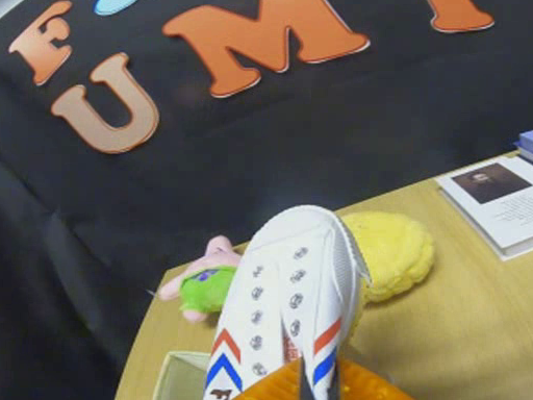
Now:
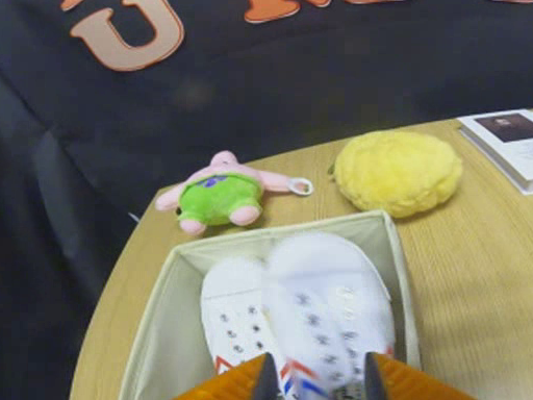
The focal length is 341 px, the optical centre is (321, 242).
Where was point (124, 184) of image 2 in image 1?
[134, 263]
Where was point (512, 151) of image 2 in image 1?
[488, 215]
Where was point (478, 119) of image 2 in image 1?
[455, 177]
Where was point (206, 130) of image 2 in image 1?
[201, 210]
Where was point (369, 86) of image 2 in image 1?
[348, 152]
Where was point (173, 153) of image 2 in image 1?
[175, 232]
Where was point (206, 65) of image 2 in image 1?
[187, 145]
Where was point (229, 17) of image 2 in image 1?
[196, 92]
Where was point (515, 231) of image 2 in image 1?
[492, 301]
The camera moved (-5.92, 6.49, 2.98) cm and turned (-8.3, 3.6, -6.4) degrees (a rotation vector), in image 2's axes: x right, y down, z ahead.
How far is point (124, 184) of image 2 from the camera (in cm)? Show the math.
Same point in image 1: (134, 263)
Lens distortion: too large to triangulate
Depth by eye: about 88.2 cm
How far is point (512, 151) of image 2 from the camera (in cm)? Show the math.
Same point in image 1: (488, 215)
Lens distortion: too large to triangulate
Depth by eye: about 45.4 cm
